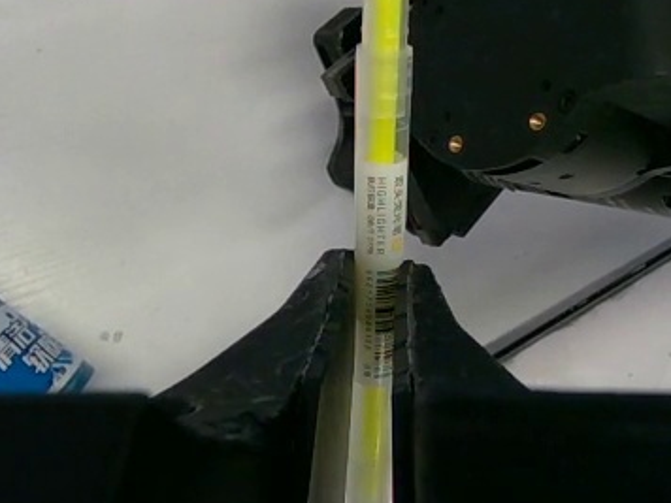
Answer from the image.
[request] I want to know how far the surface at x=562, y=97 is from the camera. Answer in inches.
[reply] Estimated at 5.7 in.
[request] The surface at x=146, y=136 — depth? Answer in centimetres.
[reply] It's about 34.9 cm away.
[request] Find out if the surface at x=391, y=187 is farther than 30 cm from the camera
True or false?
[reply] False.
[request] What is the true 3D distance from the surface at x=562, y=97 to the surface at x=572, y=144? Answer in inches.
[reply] Around 0.6 in, point to point.
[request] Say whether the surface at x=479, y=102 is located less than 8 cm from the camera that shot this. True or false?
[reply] False.
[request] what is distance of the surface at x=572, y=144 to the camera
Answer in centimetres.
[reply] The depth is 15.6 cm.
